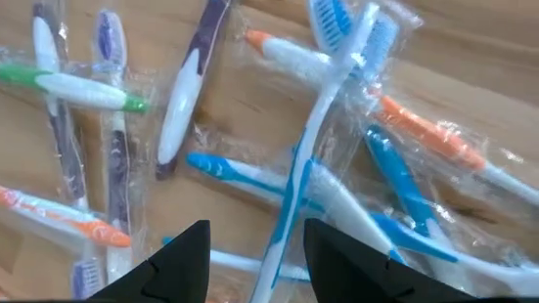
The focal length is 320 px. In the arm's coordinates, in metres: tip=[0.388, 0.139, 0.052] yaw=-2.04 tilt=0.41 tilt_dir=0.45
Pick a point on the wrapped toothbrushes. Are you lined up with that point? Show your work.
Wrapped toothbrushes: at (305, 186)
Spot straight below the gripper: (280, 209)
Gap right in the image ~ 0.009 m
Gap up in the image ~ 0.010 m
Image right, in the arm's axes = (cos(yaw), sin(yaw)) = (cos(-2.04), sin(-2.04)) = (-0.452, -0.892)
Image up, in the arm's axes = (-sin(yaw), cos(yaw)) = (0.892, -0.452)
Move = gap right * image right + gap up * image up = 0.009 * (-0.452, -0.892) + 0.010 * (0.892, -0.452) = (0.005, -0.013) m
Goal = tip + move = (0.388, 0.139) + (0.005, -0.013) = (0.393, 0.126) m
Length of the move = sqrt(0.005**2 + (-0.013)**2) = 0.014 m
Lined up (within 0.02 m)? 0.014 < 0.02, so yes
